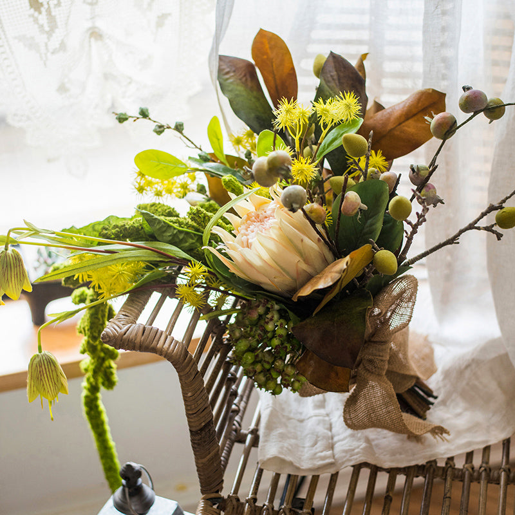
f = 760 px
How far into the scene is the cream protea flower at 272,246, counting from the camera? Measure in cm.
83.0 cm
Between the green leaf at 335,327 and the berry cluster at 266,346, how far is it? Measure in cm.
10.2 cm
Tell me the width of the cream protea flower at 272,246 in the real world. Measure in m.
0.123 m
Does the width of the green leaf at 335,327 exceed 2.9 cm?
yes
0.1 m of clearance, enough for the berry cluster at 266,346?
yes
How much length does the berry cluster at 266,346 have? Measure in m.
0.109 m
